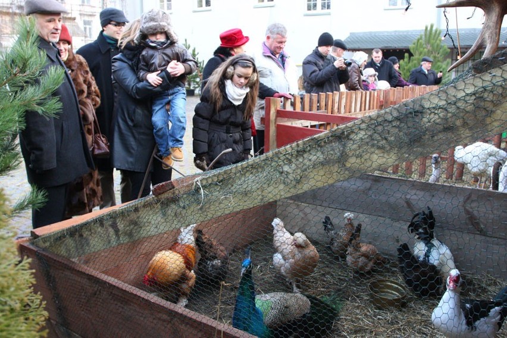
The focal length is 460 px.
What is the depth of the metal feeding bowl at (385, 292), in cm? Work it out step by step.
Endpoints: (369, 294), (406, 294)
True span ≈ 21.4 cm
Span in the image = 406 - 369 = 37 px
Distance from the camera = focal length × true span / span in the image = 460 × 21.4 / 37 = 266.1 cm
